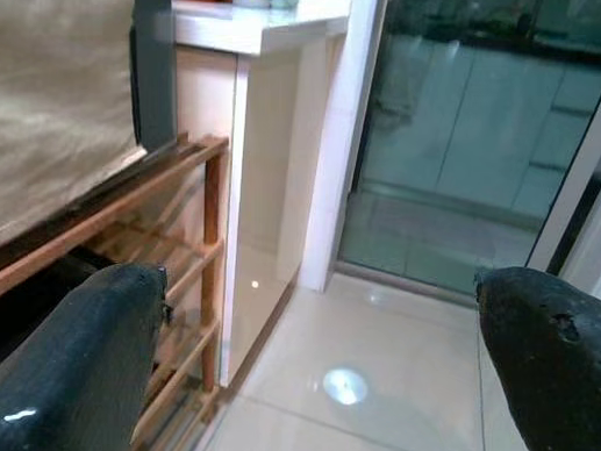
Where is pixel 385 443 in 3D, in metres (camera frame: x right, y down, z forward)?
(0.181, 0.469, 1.013)

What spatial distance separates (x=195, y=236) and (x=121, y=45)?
1.273ft

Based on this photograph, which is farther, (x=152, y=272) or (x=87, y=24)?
(x=87, y=24)

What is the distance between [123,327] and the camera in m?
0.075

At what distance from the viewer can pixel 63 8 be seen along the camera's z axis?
370 millimetres

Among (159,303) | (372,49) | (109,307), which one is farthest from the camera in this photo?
(372,49)

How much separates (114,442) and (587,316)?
76mm

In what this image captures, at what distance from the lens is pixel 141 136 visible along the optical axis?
51.7cm

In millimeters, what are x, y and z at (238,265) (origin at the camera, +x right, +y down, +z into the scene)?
(-112, 72, 848)

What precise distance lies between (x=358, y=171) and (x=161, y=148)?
2.866ft

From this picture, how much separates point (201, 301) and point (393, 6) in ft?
2.741

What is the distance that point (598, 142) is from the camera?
111.9 centimetres

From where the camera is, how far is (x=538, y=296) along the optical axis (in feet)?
0.264

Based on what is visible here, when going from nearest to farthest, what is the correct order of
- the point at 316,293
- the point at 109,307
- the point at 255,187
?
the point at 109,307
the point at 255,187
the point at 316,293

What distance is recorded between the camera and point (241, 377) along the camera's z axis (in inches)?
43.58

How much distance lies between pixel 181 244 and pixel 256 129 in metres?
0.226

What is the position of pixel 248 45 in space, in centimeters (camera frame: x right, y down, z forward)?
(-7.2, -24.5, 64.8)

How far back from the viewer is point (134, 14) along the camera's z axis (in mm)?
458

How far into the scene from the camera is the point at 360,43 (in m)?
1.082

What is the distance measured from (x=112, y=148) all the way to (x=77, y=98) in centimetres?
6.9

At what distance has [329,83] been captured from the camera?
1125 millimetres

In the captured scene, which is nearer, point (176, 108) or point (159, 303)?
point (159, 303)

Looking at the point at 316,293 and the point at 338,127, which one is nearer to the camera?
the point at 338,127
